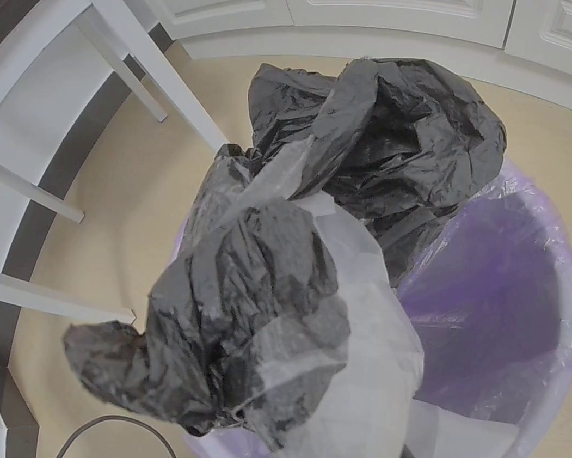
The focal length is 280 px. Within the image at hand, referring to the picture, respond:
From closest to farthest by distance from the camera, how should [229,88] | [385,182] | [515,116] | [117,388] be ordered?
[117,388]
[385,182]
[515,116]
[229,88]

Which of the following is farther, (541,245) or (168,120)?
(168,120)

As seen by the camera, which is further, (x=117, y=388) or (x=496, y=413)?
(x=496, y=413)

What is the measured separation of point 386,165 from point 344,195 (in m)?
0.015

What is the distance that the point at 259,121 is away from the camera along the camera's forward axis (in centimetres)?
11.3

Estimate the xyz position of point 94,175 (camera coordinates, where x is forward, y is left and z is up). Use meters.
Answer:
(0.731, 0.536, 0.158)

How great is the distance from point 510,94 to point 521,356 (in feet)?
1.732

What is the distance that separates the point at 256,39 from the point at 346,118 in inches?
27.72

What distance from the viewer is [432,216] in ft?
0.247

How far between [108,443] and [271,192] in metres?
0.638

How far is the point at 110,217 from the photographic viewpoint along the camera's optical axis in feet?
2.045

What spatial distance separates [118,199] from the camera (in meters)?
0.635

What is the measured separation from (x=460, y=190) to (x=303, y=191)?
0.140ft

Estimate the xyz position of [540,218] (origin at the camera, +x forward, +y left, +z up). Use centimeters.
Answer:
(11.0, -13.0, 1.0)

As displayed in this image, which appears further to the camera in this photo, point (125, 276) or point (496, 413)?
point (125, 276)

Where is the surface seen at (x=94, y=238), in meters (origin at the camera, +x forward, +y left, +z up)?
(0.619, 0.453, -0.010)

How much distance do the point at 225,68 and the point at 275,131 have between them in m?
0.740

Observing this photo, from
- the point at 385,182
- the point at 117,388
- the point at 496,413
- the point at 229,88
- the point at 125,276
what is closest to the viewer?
the point at 117,388

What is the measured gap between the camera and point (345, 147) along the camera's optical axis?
7.1 centimetres

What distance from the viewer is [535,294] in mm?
108

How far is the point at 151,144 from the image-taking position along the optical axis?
674 mm

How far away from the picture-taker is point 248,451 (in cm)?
12.4

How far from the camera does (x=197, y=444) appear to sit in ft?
0.402
